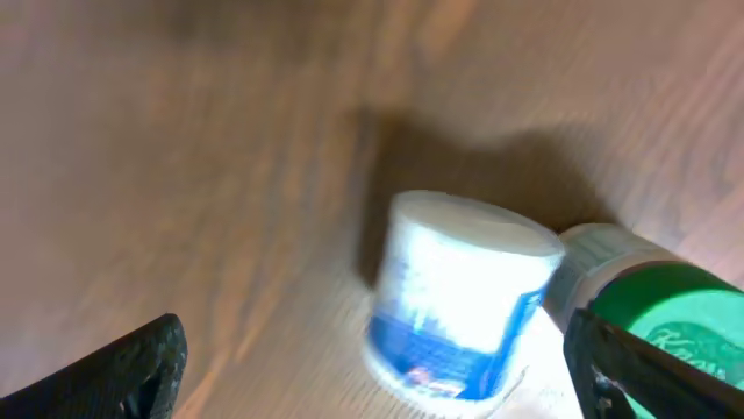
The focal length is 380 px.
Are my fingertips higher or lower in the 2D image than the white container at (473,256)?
The fingertips are lower in the 2D image.
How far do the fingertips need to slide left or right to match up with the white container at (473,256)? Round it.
Lining my fingers up with the white container at (473,256) takes a sideways move of 4 cm right.
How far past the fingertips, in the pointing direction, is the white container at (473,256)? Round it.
Moving straight along its axis, the tool tip reaches the level of the white container at (473,256) after 5 cm.
